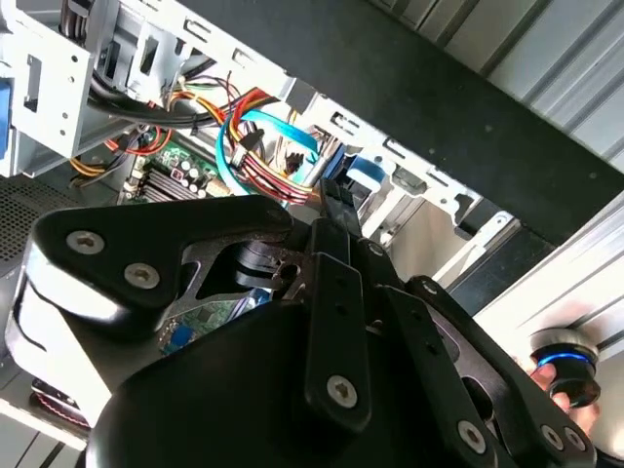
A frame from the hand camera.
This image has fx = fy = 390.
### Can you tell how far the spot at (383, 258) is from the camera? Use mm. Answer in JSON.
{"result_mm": 127}

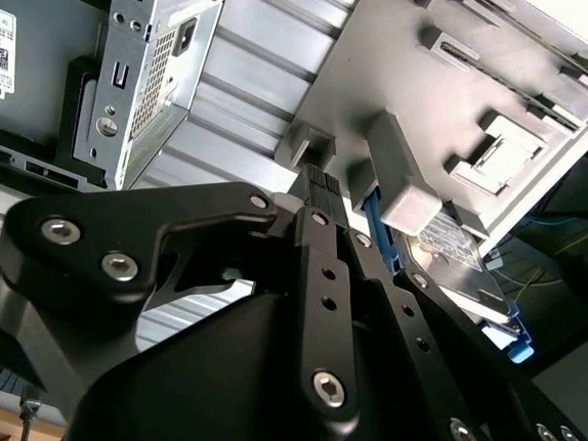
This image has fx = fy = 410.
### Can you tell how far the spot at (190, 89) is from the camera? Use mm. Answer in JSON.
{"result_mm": 339}

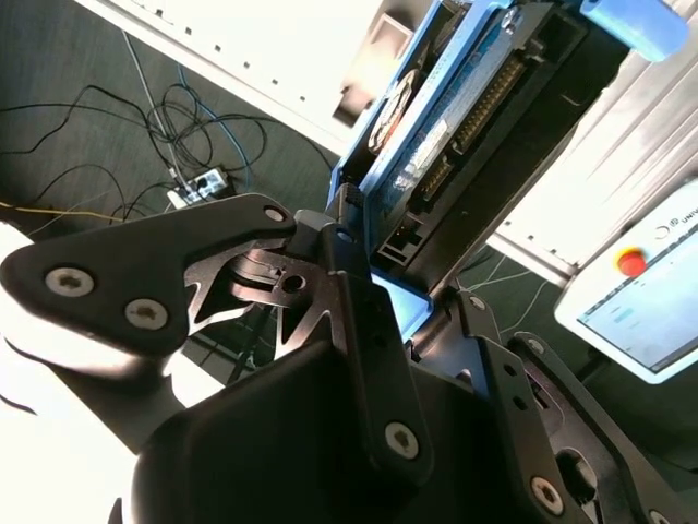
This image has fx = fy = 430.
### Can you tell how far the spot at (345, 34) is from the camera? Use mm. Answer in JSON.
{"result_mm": 498}

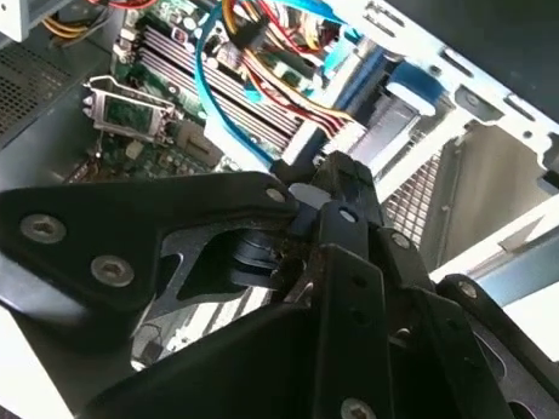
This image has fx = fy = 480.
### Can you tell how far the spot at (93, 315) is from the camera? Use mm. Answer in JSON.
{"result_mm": 70}

